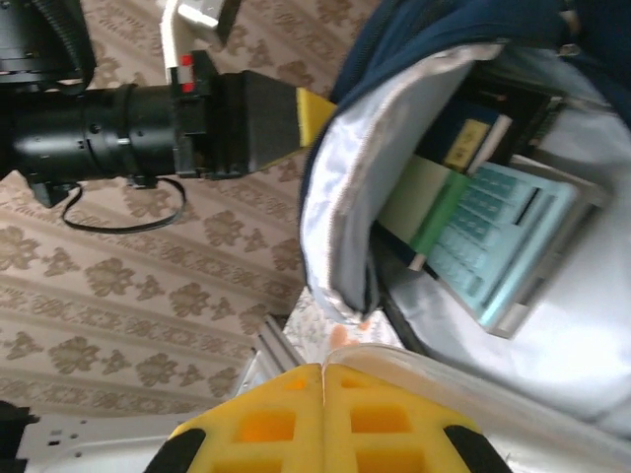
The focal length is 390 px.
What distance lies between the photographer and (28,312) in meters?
0.570

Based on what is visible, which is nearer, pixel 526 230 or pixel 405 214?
pixel 526 230

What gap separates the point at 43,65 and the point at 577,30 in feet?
1.367

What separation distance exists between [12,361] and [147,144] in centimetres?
56.3

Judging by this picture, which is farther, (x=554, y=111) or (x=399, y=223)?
(x=399, y=223)

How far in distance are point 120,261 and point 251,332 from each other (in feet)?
0.912

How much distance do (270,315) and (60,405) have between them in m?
0.377

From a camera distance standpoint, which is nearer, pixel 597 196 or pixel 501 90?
pixel 597 196

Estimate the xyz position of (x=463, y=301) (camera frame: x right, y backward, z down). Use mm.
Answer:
(127, -336, 57)

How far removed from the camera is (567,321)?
31.3 cm

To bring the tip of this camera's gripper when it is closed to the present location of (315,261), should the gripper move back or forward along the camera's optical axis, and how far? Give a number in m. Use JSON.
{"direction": "forward", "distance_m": 0.165}

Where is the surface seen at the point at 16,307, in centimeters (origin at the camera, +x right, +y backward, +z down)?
(-44.6, -56.1, 10.6)

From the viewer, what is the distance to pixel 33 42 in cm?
20.3

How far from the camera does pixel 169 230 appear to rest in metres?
0.629

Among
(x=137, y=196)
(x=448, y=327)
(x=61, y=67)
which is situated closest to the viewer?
(x=61, y=67)

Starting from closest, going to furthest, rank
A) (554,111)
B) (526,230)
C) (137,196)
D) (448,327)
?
(526,230), (554,111), (448,327), (137,196)

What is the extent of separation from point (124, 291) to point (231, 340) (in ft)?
0.716

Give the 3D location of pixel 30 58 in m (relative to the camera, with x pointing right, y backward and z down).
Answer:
(-0.155, -0.205, -0.095)

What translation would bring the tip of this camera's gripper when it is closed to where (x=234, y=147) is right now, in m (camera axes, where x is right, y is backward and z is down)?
(-0.053, -0.143, -0.090)

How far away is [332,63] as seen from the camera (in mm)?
674

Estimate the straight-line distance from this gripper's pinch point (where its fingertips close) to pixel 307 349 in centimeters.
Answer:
54.7

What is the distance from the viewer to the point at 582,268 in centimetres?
31.3

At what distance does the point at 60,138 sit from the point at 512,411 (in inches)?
14.42

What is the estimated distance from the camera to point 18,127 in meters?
0.220

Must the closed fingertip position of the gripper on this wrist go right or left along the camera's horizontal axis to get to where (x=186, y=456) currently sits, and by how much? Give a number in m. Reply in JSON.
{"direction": "left", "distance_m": 0.021}

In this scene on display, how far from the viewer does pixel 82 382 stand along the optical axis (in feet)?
2.082

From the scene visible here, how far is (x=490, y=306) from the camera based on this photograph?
0.299 m
